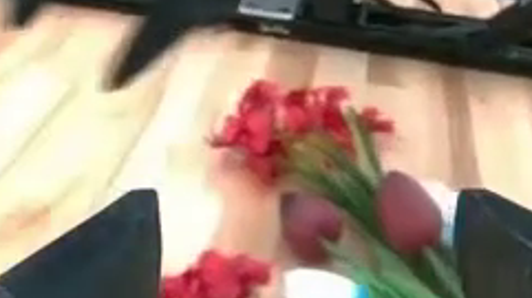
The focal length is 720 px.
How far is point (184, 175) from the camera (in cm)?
48.6
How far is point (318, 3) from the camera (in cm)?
66.7
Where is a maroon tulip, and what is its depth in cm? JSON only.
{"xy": [409, 217], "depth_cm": 40.1}
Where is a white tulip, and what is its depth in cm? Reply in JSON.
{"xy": [321, 296], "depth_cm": 36.2}
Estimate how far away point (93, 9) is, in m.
0.69
